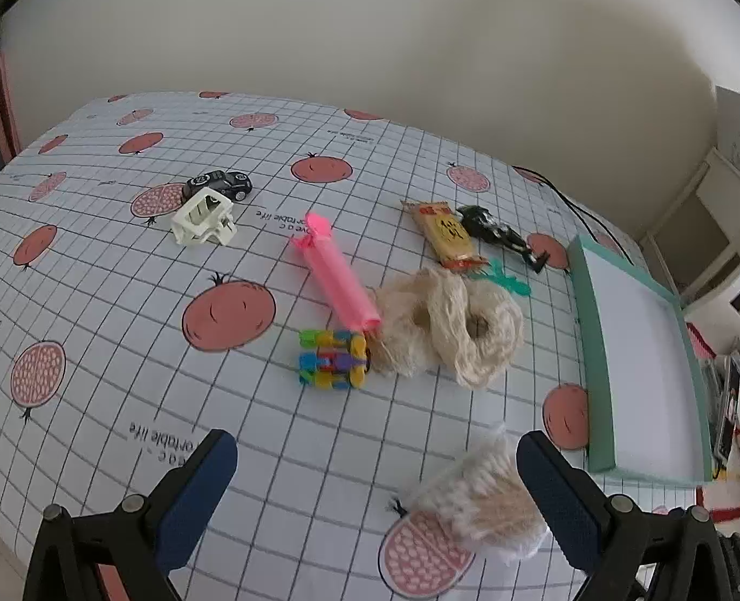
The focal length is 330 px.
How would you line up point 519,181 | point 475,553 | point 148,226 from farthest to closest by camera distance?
point 519,181 > point 148,226 > point 475,553

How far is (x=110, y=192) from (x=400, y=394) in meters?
0.39

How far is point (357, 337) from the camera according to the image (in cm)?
19.9

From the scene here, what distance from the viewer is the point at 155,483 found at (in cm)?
14.9

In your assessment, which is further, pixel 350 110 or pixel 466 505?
pixel 350 110

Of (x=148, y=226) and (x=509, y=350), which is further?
(x=148, y=226)

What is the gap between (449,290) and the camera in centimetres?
22.0

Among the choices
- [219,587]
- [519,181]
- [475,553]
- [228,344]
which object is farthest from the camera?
[519,181]

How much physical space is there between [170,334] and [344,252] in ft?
0.52

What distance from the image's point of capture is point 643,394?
26.6 cm

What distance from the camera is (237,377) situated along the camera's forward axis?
0.670 ft

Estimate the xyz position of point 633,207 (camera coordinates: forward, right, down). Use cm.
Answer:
(52.9, 55.9, -22.0)

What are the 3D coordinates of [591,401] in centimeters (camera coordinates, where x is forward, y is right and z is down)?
(24.3, 20.1, 8.6)

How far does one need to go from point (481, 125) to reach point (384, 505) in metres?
0.61

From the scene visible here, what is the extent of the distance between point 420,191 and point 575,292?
0.710 feet

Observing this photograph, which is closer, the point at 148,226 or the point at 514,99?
the point at 148,226

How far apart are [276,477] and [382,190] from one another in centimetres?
30.6

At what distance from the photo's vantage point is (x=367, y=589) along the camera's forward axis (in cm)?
13.8

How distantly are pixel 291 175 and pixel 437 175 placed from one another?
0.614ft

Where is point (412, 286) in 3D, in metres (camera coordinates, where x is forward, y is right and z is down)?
(0.252, 0.032, -0.011)

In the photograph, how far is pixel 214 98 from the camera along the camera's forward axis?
1.563 feet

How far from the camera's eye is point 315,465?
0.18 m

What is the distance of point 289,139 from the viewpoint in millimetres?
402
